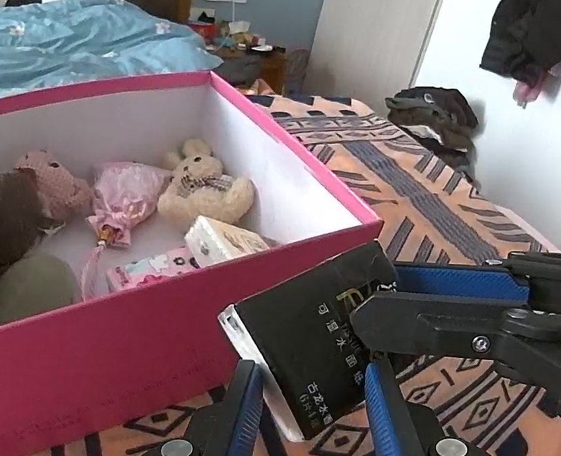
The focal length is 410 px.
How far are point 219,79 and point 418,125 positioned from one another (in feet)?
4.548

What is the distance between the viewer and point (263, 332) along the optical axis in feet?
0.384

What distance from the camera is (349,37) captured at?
2.124 metres

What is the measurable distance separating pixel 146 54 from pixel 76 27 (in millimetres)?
389

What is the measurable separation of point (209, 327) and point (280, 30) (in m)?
2.408

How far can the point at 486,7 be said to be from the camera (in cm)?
139.3

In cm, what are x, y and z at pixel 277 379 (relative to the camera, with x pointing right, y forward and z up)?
(-0.1, 11.3, -4.3)

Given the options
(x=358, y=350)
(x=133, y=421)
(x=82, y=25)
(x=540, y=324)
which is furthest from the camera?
(x=82, y=25)

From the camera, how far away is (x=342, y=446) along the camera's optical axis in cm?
21.6

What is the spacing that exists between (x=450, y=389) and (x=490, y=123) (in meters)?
1.556

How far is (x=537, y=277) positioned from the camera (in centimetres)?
13.9

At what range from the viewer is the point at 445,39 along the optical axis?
1.614 m

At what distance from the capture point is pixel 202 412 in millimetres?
94

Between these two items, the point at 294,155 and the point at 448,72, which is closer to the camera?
the point at 294,155

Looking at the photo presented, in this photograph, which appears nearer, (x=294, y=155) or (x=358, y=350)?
(x=358, y=350)

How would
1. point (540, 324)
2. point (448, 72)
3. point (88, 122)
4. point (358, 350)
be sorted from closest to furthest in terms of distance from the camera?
point (540, 324), point (358, 350), point (88, 122), point (448, 72)

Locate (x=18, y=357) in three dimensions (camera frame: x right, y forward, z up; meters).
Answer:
(-0.104, 0.132, -0.047)

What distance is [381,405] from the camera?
0.090 m

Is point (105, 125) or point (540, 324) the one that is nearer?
point (540, 324)

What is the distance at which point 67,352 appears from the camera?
0.147m

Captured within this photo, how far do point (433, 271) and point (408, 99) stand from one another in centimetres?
160.0

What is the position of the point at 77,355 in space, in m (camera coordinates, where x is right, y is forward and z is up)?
(-0.085, 0.151, -0.050)

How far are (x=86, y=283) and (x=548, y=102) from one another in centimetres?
159.8
